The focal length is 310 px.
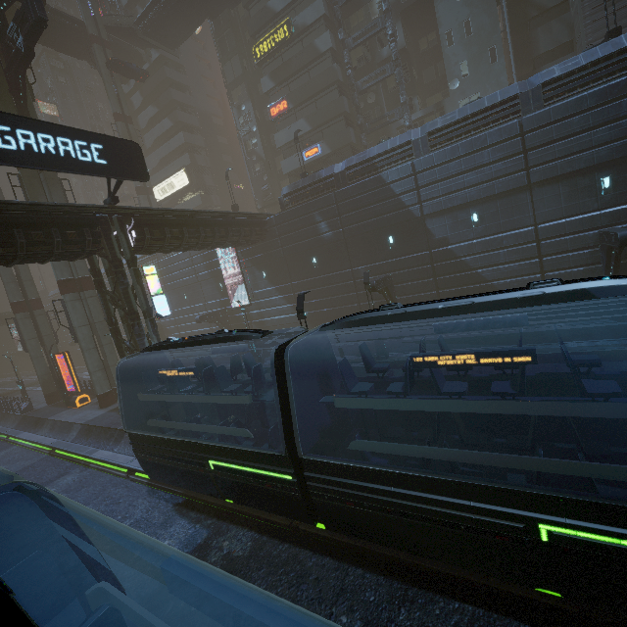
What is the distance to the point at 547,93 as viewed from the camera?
16922 millimetres

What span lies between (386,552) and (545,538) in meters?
4.19

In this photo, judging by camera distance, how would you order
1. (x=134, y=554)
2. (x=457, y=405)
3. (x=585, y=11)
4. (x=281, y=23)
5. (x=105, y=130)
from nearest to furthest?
(x=457, y=405) < (x=134, y=554) < (x=585, y=11) < (x=281, y=23) < (x=105, y=130)

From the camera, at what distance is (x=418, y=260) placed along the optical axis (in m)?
21.9

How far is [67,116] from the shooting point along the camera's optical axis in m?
59.4

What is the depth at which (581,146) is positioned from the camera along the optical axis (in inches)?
646

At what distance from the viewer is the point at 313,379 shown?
27.1 feet

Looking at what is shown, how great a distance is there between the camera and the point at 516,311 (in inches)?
779

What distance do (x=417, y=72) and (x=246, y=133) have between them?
68.0 ft

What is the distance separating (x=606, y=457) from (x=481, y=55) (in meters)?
34.3

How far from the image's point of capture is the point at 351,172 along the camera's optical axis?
2359cm

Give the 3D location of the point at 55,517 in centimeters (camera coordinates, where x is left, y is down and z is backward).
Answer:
(1100, 870, -1336)

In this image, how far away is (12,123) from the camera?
12.0 m

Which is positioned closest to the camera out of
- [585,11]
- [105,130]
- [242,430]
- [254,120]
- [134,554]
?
[242,430]

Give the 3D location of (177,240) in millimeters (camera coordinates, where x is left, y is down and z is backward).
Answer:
(8812, -4740, -20359)

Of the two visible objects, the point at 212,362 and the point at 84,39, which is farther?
the point at 84,39

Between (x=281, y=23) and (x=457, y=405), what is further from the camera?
(x=281, y=23)

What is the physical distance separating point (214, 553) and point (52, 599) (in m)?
7.48

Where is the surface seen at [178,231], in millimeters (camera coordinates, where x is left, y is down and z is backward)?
(8701, -5284, -20250)

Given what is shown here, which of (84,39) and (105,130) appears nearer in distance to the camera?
(84,39)

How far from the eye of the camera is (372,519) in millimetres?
6949

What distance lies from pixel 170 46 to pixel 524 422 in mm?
53955

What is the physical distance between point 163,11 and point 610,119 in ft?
144
